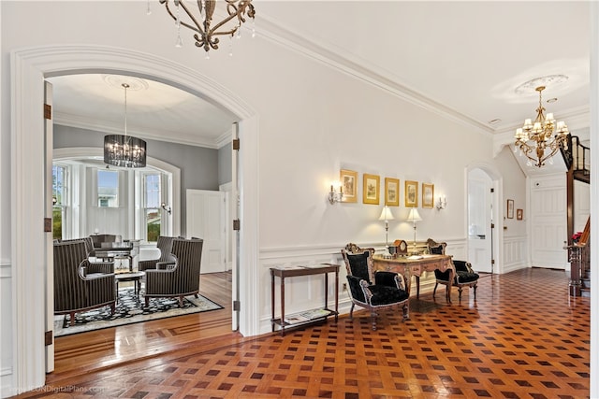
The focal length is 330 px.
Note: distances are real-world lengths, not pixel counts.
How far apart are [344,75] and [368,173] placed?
155 centimetres

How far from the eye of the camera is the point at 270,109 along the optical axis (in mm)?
4098

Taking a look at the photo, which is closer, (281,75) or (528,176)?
(281,75)

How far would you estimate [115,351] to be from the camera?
3297 mm

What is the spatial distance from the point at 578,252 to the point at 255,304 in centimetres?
568

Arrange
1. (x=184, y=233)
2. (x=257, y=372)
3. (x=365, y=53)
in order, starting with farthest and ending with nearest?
(x=184, y=233) → (x=365, y=53) → (x=257, y=372)

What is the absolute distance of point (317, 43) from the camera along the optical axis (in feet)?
14.3

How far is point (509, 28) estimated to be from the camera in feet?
13.2

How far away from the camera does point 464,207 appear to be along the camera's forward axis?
7117 mm

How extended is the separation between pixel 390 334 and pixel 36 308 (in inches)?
137

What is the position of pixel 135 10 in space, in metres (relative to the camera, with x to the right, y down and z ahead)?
(-1.59, -1.82, 3.16)

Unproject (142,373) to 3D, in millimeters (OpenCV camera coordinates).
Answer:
(-1375, 1526, 2875)

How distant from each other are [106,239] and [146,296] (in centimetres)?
360

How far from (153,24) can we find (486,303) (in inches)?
235

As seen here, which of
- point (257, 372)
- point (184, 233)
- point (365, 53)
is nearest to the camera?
point (257, 372)

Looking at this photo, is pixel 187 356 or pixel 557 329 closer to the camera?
pixel 187 356

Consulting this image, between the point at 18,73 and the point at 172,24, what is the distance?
144cm

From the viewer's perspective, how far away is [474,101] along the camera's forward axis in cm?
639

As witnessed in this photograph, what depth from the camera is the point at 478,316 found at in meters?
4.57

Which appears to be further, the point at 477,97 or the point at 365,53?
the point at 477,97

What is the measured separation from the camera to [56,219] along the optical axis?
312 inches

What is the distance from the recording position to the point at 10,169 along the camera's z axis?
257 centimetres

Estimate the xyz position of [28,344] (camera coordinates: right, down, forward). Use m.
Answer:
(-2.15, 1.15, 2.60)
